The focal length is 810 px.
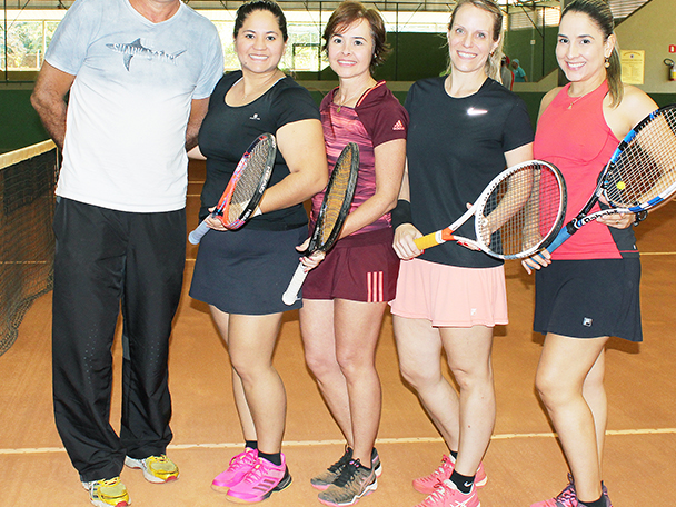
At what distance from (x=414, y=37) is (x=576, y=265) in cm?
1881

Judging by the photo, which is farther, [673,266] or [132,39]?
[673,266]

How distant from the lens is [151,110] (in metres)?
2.81

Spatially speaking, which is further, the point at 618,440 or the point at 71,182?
the point at 618,440

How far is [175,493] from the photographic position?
3075mm

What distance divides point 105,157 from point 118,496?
1208 millimetres

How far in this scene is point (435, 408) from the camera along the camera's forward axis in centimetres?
299

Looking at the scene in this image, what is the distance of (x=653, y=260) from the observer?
7255 millimetres

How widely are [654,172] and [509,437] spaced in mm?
1523

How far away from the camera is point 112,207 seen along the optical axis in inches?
111

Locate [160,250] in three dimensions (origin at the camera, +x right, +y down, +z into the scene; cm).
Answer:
(-64, -1, 294)

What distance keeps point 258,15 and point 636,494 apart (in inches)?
89.2

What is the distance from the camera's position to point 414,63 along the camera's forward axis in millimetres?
20638

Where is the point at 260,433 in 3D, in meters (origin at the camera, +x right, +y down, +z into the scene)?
(-0.29, 0.67, 3.03)

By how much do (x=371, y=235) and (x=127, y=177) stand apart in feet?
2.87

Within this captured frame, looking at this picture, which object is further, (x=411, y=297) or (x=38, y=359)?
(x=38, y=359)

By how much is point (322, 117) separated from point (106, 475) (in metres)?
1.51

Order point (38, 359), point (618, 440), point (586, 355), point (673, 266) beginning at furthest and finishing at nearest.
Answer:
point (673, 266) → point (38, 359) → point (618, 440) → point (586, 355)

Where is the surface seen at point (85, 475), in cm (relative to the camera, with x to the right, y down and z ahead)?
(-92, 80, 299)

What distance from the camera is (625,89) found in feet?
8.56

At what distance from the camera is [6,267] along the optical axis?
6.20m

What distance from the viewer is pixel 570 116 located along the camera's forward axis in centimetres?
262

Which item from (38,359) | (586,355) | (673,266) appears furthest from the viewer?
(673,266)
